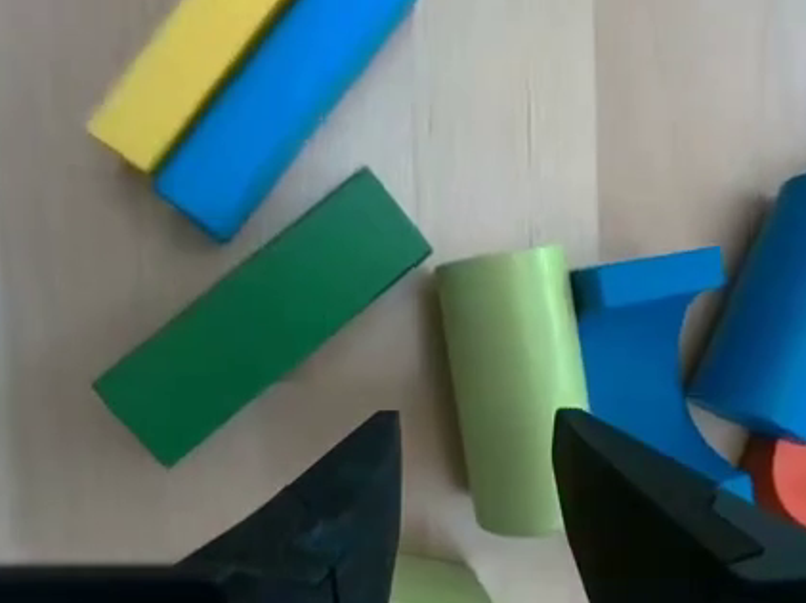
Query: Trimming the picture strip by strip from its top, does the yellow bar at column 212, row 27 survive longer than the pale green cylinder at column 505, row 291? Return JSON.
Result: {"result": "no"}
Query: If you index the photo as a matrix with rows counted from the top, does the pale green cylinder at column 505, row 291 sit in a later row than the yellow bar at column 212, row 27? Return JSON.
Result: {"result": "yes"}
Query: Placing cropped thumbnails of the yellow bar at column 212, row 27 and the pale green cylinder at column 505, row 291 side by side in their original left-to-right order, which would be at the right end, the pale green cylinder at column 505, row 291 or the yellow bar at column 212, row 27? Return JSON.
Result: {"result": "the pale green cylinder"}
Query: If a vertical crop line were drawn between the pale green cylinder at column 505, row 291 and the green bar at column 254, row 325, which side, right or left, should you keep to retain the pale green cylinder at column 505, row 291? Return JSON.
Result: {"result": "right"}
